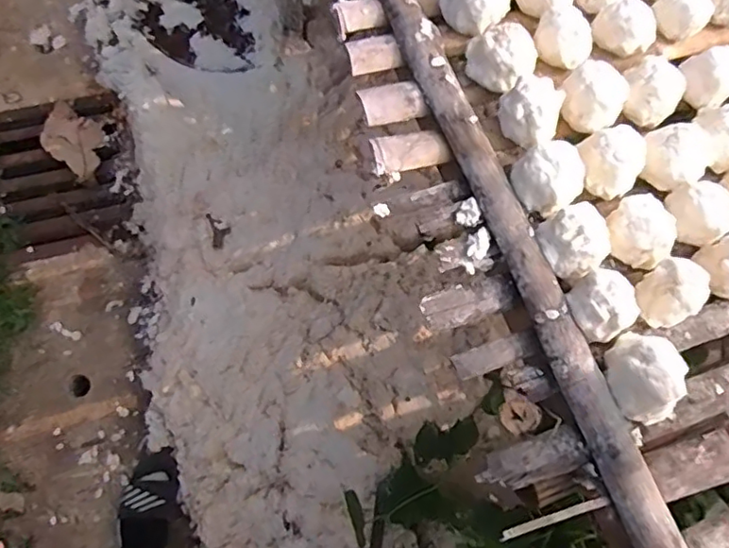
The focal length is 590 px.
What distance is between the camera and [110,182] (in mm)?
1468

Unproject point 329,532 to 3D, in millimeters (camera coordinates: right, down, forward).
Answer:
(-67, 491, 1128)

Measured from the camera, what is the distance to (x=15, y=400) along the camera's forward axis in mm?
1279

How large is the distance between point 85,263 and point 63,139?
338 mm

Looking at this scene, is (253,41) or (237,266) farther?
(253,41)

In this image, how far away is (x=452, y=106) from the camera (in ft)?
2.266

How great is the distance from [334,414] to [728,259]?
0.761 metres

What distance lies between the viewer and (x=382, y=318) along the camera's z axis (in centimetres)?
121.2

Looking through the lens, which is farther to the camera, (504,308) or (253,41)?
(253,41)

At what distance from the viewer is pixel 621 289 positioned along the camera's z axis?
0.599m

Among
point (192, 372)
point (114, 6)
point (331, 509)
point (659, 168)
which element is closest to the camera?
point (659, 168)

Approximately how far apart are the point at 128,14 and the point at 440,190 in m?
1.350

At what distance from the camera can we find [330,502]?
3.698 ft

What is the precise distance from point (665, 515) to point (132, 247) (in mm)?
1223

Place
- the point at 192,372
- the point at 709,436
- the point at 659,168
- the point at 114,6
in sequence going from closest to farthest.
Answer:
the point at 709,436
the point at 659,168
the point at 192,372
the point at 114,6

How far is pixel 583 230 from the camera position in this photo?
621mm

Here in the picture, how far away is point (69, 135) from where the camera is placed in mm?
1486

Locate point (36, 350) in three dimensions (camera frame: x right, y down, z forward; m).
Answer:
(-0.729, 0.169, 1.317)

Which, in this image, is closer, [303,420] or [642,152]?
[642,152]

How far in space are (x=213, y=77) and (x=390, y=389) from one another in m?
1.011

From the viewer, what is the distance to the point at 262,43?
167.5 cm

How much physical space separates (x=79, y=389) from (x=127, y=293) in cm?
23.4

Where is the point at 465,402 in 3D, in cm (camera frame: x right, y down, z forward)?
(19.4, 24.9, 114.7)
